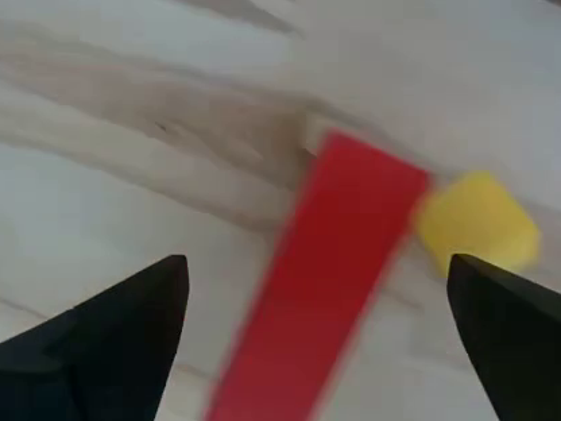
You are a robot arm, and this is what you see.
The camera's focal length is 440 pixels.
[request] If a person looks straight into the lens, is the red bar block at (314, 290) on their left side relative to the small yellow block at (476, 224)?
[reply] no
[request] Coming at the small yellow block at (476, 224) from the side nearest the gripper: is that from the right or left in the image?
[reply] left
